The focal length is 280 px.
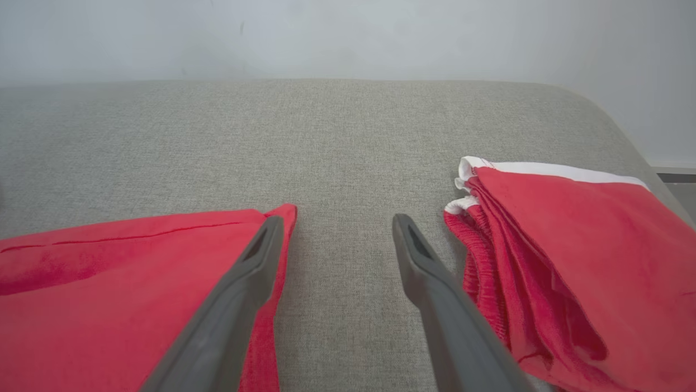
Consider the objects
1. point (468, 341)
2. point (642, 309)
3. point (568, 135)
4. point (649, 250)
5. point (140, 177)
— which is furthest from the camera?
point (568, 135)

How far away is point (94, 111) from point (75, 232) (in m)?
0.167

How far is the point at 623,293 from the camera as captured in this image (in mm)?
137

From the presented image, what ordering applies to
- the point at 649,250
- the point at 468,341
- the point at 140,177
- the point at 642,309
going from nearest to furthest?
the point at 468,341
the point at 642,309
the point at 649,250
the point at 140,177

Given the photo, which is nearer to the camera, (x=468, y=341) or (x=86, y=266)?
(x=468, y=341)

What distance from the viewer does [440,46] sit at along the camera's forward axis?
443 mm

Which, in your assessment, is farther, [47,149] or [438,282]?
[47,149]

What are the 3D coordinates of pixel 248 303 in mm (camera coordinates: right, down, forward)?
(-28, 30, 74)

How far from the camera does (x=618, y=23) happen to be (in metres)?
0.410

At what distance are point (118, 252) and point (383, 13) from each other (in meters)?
0.432

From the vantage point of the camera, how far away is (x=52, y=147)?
0.237 metres

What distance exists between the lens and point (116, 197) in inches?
7.94

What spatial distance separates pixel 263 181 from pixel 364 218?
0.085 m

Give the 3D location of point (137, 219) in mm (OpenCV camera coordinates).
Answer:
(-147, 16, 185)

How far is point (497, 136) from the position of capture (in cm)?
26.6

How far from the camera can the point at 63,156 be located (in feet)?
0.751

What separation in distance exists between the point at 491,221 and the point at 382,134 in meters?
0.134

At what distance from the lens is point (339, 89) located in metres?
0.315

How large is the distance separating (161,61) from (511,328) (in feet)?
1.915

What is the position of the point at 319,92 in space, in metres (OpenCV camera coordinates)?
(-0.032, -0.113, 0.308)

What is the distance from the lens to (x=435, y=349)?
6.7cm

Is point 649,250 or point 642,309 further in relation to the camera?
point 649,250

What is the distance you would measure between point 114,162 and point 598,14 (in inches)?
25.27
